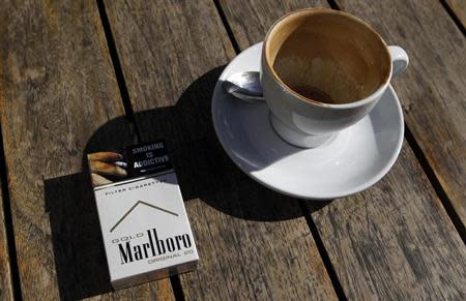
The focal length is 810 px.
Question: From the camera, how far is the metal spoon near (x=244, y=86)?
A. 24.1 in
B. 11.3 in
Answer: A. 24.1 in

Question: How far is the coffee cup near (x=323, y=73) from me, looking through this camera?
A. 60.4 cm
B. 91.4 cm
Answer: A. 60.4 cm

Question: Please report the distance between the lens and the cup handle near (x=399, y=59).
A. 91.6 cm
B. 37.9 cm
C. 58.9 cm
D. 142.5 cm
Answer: C. 58.9 cm

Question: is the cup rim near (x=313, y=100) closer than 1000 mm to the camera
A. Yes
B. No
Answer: A. Yes

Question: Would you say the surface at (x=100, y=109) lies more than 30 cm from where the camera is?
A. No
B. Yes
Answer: B. Yes

